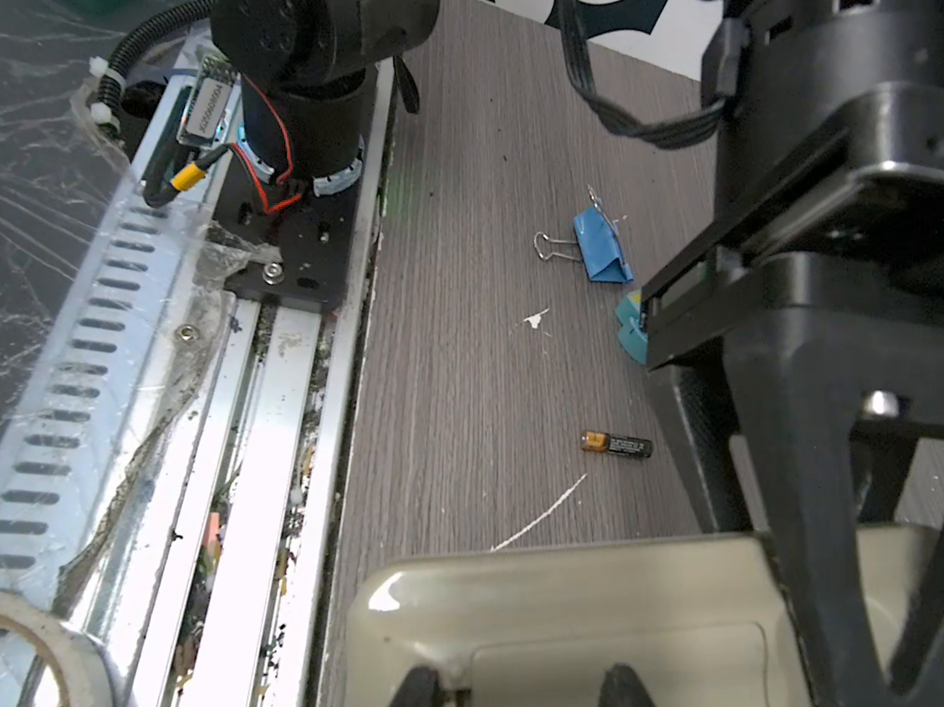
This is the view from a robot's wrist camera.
- Which side of the blue binder clip near x=600, y=246 is its near side to the gripper, left or right, as the camera sees it?
- left
- Looking through the back of a transparency of this image, is the metal rail near x=244, y=473 on the right or left of the remote control near x=565, y=602?
- right
- In a left-to-right scan of the image, is the metal rail near x=244, y=473 met after or before the midpoint?
- before
- To group a napkin with the battery cover near x=680, y=699, which side of the photo, left or right, should it be placed on?
- right
- In a 180-degree rotated copy of this photo, is the gripper to the left of the blue binder clip near x=600, y=246?
- no
